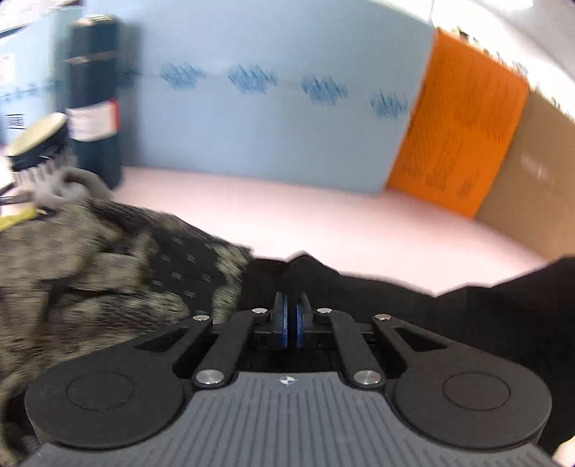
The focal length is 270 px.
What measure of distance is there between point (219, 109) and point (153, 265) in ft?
0.784

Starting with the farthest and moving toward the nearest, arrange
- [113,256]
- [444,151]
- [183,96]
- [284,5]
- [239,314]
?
[444,151] > [183,96] > [284,5] > [113,256] > [239,314]

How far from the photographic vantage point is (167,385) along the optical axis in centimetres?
5.4

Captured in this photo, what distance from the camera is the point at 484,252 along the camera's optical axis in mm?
302

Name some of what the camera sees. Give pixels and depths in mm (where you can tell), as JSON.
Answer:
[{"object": "black garment", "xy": [467, 316]}, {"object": "patterned garment", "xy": [108, 273], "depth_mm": 157}]

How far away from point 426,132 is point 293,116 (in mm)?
234

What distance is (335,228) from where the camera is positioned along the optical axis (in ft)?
0.908

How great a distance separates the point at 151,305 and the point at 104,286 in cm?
3.8

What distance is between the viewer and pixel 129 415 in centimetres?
4.2

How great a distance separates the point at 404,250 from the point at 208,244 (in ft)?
0.646

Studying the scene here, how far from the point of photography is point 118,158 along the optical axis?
289 mm

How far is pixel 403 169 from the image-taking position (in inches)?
17.28

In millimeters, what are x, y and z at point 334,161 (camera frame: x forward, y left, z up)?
(383, -70, 112)

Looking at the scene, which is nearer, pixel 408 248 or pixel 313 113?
pixel 408 248

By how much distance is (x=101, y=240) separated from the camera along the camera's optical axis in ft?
0.546

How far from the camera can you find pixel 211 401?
0.051 meters

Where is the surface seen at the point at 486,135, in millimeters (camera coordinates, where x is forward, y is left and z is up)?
(353, -351, 178)

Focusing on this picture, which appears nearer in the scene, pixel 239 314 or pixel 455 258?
pixel 239 314
